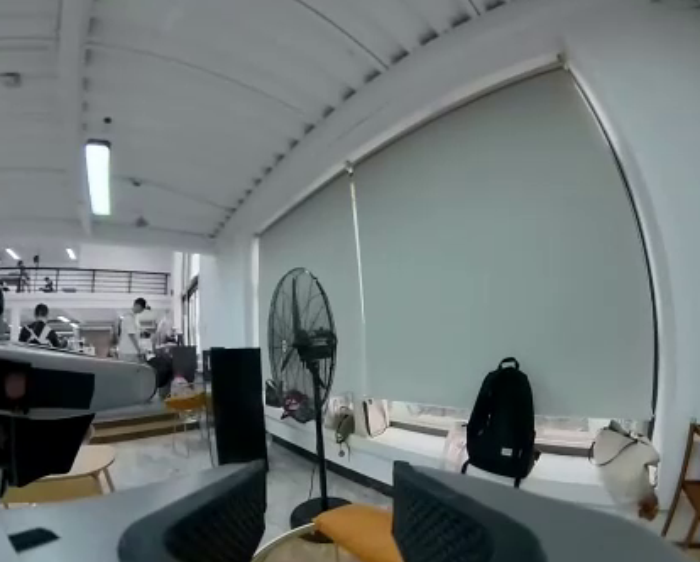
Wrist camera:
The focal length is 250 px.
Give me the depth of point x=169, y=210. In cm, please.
273.7 cm.

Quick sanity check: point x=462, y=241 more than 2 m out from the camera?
No.

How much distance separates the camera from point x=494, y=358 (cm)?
115.1 cm.

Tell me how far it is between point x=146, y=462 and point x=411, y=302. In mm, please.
2551 mm.

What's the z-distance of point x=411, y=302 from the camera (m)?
1.539 m.

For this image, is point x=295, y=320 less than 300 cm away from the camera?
Yes.

